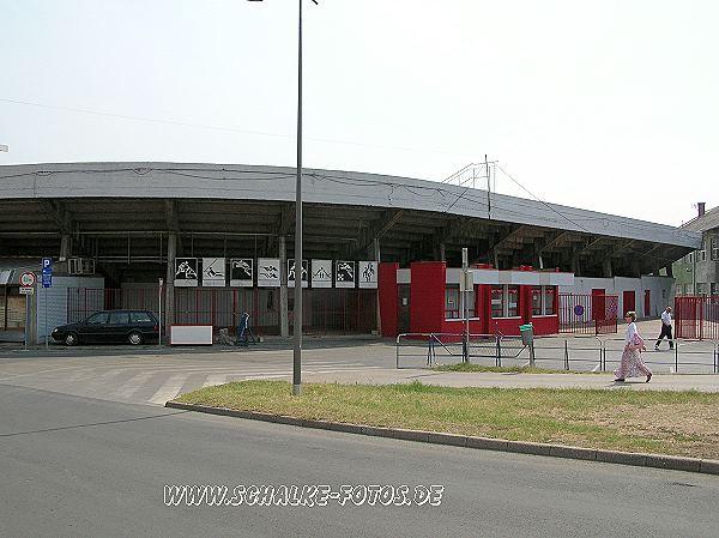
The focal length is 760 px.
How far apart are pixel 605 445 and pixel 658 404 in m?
3.98

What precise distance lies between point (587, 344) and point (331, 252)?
15.7 metres

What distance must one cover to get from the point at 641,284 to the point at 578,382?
160ft

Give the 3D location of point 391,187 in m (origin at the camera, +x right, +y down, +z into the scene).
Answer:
(1.52, -3.91, 36.38)

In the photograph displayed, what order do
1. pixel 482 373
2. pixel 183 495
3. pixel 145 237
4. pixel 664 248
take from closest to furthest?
pixel 183 495 → pixel 482 373 → pixel 145 237 → pixel 664 248

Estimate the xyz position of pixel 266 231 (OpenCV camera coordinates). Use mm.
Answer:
(-4716, -1886, 38531)

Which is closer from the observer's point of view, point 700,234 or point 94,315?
point 94,315

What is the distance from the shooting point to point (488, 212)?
133 ft

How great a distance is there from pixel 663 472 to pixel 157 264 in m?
36.0

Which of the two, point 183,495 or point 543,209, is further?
point 543,209

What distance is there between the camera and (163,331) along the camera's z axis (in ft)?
118

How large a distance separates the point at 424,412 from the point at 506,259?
130 ft

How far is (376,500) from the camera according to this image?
738cm

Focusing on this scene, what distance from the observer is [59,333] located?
3222 cm

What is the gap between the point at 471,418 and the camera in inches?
470

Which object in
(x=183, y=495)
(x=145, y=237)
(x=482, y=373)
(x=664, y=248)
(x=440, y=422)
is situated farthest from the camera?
(x=664, y=248)

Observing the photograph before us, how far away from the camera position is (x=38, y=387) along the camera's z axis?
18.9 m

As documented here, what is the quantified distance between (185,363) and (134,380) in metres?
5.38

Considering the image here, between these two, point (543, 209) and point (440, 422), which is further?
point (543, 209)

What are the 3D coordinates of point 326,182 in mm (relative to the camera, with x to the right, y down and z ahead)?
(-1510, -3955, 34781)

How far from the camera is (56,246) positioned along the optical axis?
40156 millimetres

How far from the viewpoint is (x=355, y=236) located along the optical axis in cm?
4088

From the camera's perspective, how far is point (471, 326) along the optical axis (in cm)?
3712
